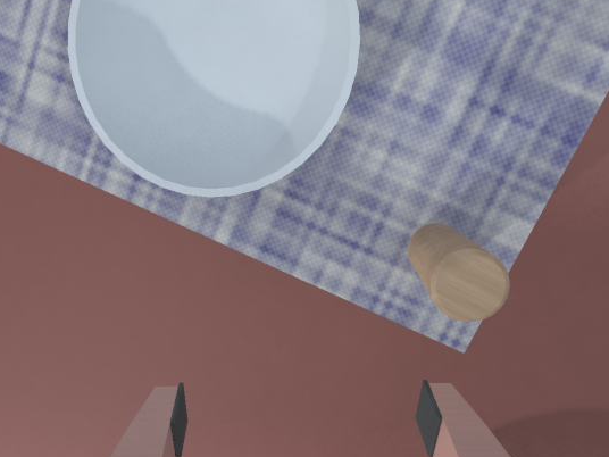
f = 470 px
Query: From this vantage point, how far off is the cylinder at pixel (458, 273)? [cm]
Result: 13.0 cm
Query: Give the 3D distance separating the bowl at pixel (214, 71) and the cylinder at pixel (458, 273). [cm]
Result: 12.0 cm
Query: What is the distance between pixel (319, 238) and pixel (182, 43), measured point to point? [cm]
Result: 9.4 cm
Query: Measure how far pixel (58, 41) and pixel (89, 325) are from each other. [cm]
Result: 12.3 cm
